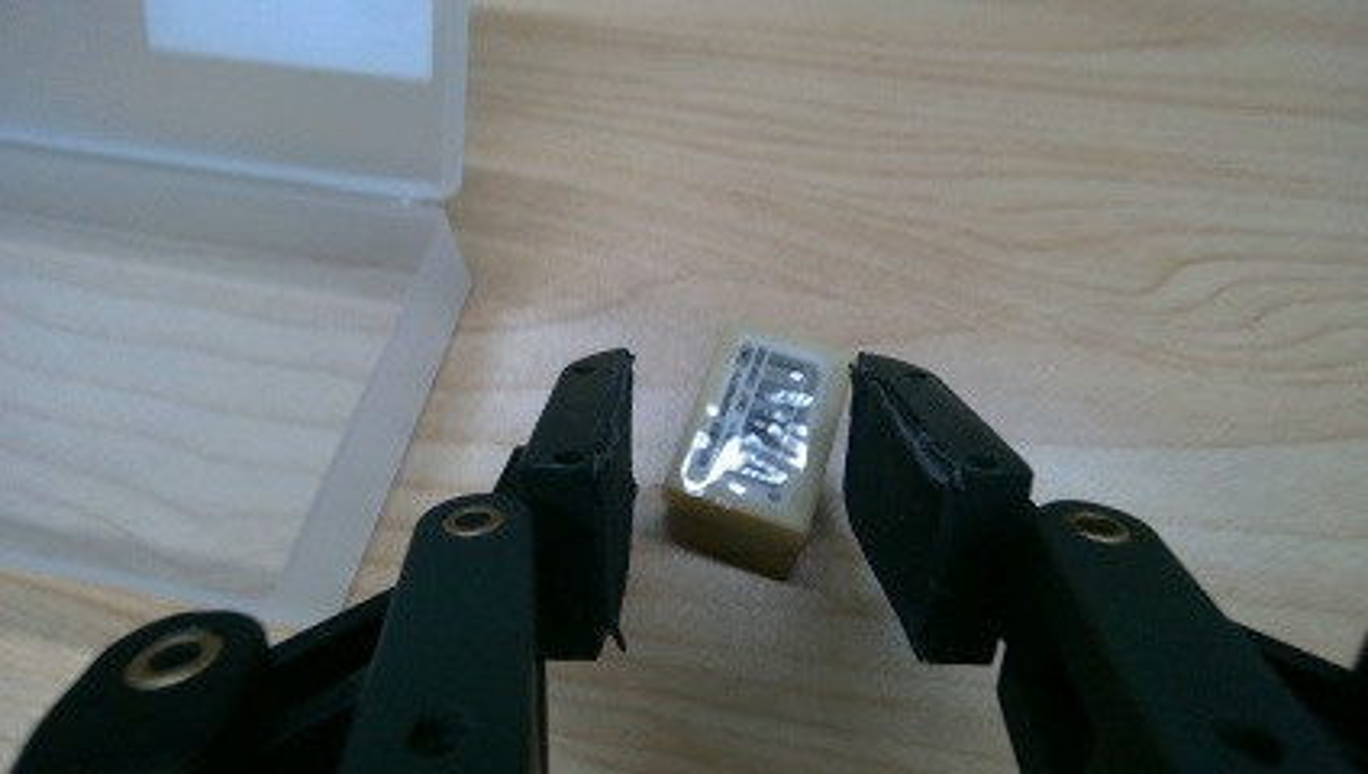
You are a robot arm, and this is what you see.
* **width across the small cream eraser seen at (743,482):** 2.2 centimetres
